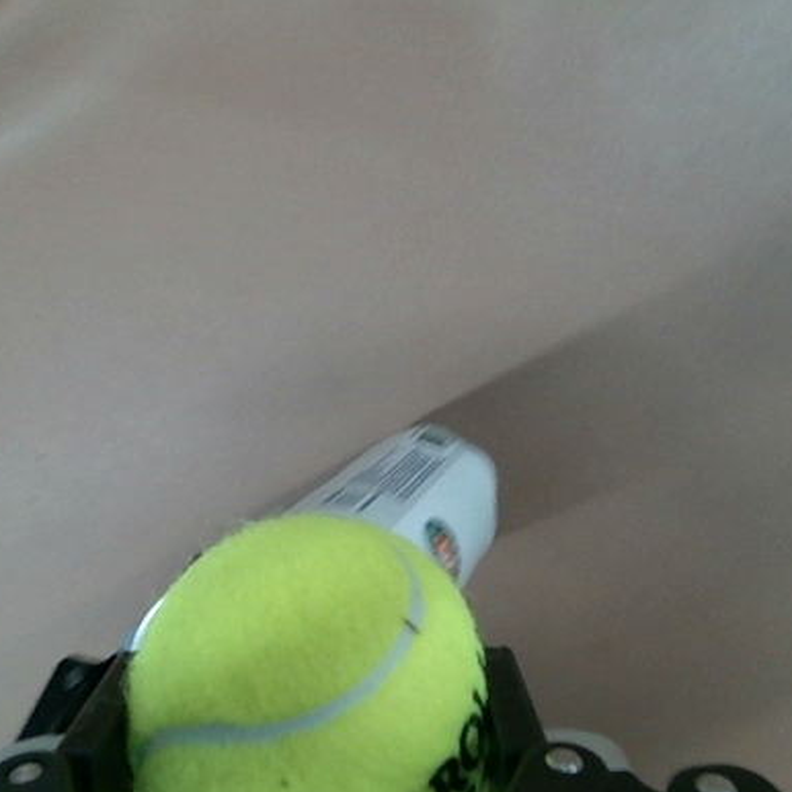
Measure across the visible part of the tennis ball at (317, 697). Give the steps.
Physical span ≈ 5.7 cm
Opposite edges: (128, 697), (485, 697)
Span in the image = 485 - 128 = 357 px
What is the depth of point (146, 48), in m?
0.405
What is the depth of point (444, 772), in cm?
11.5
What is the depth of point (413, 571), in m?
0.132
